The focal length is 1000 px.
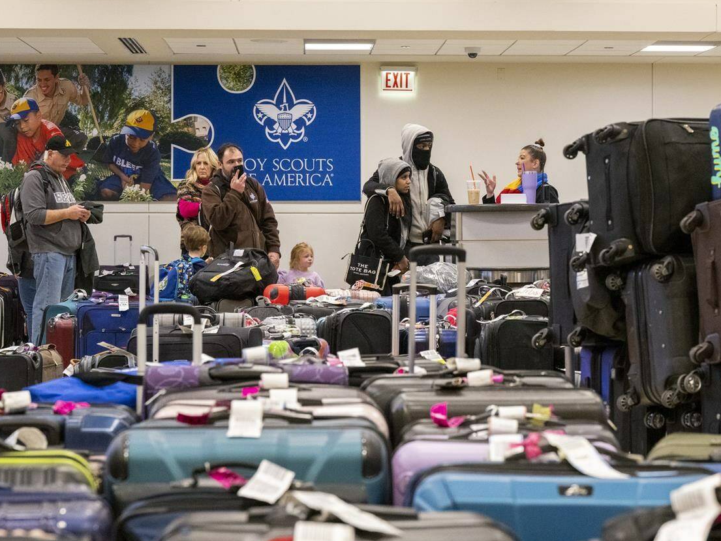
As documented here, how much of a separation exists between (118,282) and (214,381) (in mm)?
7934

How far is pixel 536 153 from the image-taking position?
358 inches

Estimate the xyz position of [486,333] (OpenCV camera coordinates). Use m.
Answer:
(0.66, 0.33, 5.19)

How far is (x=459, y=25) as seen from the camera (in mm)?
10557

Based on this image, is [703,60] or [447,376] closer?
[447,376]

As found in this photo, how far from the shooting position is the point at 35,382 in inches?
205

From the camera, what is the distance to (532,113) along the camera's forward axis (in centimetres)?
1263

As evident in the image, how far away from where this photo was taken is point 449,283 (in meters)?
7.20

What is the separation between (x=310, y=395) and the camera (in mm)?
2303

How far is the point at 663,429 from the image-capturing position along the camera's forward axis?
3646 millimetres

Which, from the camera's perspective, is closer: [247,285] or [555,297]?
[555,297]

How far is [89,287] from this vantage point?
27.2ft

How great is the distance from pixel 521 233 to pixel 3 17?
5.93 m

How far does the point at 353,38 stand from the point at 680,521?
9.91 m

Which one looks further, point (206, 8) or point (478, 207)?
point (206, 8)

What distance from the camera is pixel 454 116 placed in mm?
12624

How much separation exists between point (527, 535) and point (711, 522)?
36 cm

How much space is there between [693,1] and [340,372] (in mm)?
9072

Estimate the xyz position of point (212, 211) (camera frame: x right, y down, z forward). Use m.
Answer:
(-1.17, -0.47, 7.94)

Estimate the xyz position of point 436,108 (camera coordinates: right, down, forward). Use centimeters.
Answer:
(96, -205, 1259)

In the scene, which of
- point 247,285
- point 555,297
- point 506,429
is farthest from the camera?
point 247,285

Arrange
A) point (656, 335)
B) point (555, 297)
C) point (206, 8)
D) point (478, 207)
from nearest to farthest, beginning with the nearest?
point (656, 335) < point (555, 297) < point (478, 207) < point (206, 8)

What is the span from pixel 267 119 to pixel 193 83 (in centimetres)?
100
